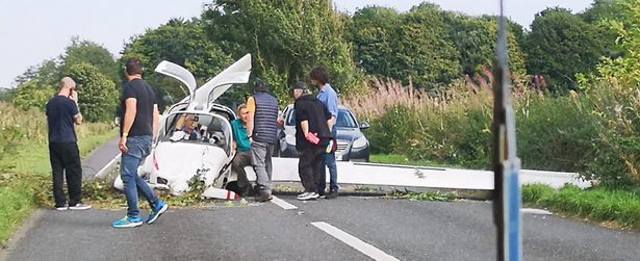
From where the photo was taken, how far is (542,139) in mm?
14383

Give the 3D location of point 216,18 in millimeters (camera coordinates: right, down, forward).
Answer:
(-4148, -4525, 34531)

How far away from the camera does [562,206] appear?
10.5m

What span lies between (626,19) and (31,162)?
56.0 ft

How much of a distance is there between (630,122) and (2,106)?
20723 mm

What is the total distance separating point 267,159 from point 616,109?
4634 millimetres

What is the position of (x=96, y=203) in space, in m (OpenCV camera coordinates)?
(-2.84, 0.92, 10.87)

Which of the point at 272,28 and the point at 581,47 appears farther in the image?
the point at 581,47

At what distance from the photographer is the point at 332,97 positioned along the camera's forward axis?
1188 centimetres

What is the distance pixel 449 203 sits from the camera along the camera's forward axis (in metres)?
11.3

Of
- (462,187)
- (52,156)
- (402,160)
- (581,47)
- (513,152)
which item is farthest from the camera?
(581,47)

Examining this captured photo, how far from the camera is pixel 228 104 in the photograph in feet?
128

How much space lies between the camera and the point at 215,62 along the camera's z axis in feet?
134

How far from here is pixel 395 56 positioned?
235ft

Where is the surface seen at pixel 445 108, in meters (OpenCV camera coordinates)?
(3.05, -0.53, 20.80)

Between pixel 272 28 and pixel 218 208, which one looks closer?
pixel 218 208

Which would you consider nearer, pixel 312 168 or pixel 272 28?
pixel 312 168

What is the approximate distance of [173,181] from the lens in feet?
35.2

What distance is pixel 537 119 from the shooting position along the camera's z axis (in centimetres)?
1489

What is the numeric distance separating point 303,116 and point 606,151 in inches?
154

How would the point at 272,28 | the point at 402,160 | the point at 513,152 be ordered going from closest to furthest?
1. the point at 513,152
2. the point at 402,160
3. the point at 272,28

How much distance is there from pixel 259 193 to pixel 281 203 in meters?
0.48

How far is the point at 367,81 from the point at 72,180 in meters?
24.2
